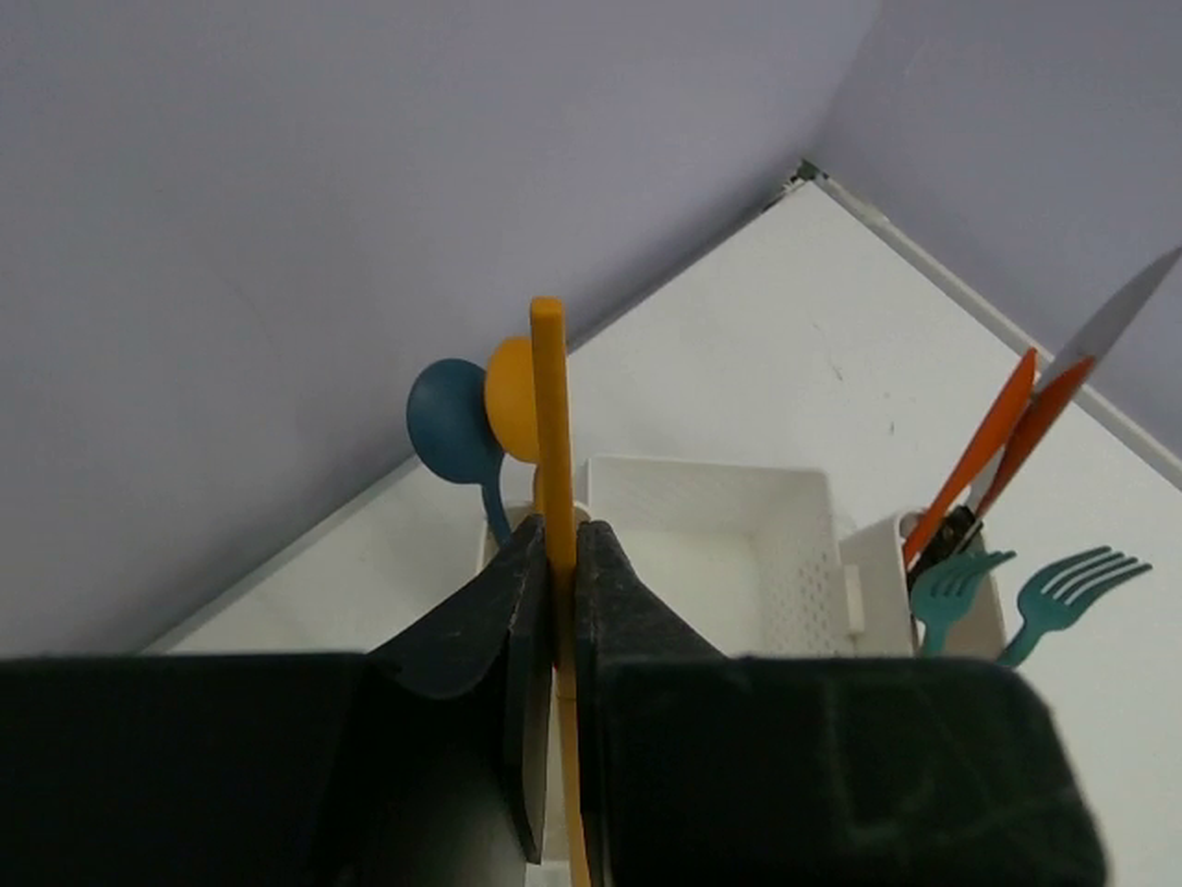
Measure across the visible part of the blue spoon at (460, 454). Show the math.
Actual span ≈ 2.6 cm
Endpoints: (425, 463), (499, 445)
Span in pixels = √((499 - 425)² + (463 - 445)²) = 76 px
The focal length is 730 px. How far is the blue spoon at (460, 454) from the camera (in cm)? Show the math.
Depth = focal length × actual span / span in pixels = 730 × 2.6 / 76 = 25.0 cm
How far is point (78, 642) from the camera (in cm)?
35.0
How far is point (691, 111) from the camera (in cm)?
40.9
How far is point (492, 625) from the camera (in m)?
0.089
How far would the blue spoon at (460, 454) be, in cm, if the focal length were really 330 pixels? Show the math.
Depth = focal length × actual span / span in pixels = 330 × 2.6 / 76 = 11.3 cm
